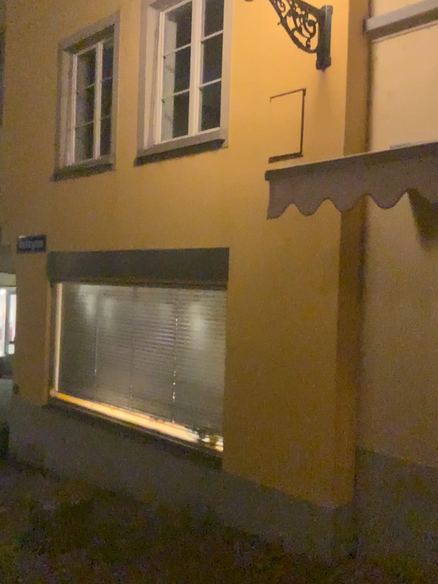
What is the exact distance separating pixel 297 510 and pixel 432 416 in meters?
1.25

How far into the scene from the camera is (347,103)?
4.29 meters

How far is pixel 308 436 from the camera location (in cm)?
442

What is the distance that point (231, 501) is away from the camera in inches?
195

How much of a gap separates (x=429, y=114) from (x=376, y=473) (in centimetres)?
247

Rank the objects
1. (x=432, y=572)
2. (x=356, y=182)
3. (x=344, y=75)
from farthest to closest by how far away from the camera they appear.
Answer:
(x=344, y=75) → (x=432, y=572) → (x=356, y=182)

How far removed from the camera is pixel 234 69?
4.88m

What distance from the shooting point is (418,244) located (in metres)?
4.07

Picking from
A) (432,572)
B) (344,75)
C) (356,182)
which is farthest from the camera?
(344,75)

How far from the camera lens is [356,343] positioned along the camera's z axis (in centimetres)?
434

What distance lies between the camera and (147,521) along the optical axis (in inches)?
193

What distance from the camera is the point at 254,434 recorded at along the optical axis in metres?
4.79

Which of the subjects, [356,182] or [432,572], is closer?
[356,182]

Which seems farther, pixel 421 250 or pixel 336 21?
pixel 336 21

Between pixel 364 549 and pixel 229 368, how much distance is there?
1643 millimetres

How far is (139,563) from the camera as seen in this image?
4.29 m

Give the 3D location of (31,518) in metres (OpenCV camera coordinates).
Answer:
(-1.42, 1.72, 4.63)

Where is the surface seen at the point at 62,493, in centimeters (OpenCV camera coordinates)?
(-122, 157, 476)

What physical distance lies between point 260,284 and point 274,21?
2.03 m

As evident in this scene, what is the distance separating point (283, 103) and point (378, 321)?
179 centimetres

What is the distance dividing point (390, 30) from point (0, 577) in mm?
4562

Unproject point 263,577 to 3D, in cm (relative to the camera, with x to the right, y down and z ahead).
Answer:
(29, 189, 407)

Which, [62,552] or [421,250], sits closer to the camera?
[421,250]
